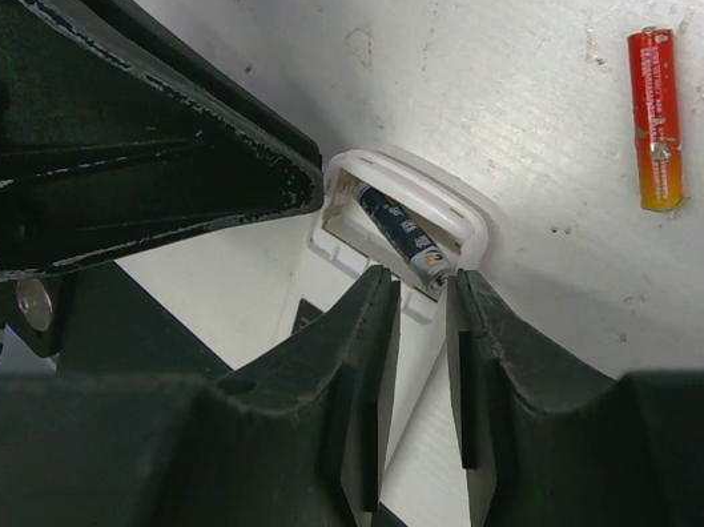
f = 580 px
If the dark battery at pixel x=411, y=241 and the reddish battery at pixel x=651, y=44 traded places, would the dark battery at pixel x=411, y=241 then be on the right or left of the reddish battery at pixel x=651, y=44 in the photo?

right

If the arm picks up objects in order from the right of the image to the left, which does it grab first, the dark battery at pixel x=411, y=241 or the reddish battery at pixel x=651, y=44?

the reddish battery

